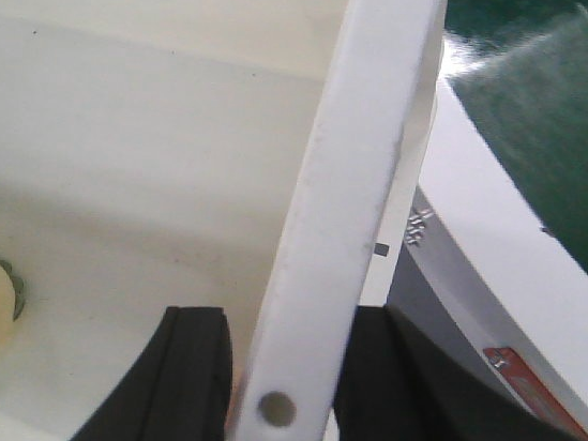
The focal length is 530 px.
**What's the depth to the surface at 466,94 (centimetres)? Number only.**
31.4

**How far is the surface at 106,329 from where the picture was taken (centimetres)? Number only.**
32.2

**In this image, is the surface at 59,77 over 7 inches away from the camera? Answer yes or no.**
Yes

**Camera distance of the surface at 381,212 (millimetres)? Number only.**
91

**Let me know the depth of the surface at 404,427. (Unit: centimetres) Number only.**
8.3

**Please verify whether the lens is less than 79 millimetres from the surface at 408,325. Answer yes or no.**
No

